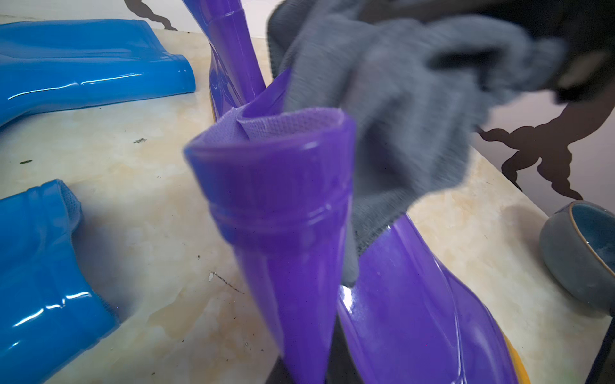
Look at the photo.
- the spot at <102, 163> range from camera: 22 centimetres
- camera depth of the spot at <78, 192>: 20 centimetres
- nearer to lens (the spot at <523, 279> / the spot at <55, 201>): the spot at <55, 201>
- viewer distance to the spot at <74, 188>: 20 centimetres
- the spot at <494, 274> camera depth: 27 centimetres
- the spot at <397, 111> camera range: 6 centimetres
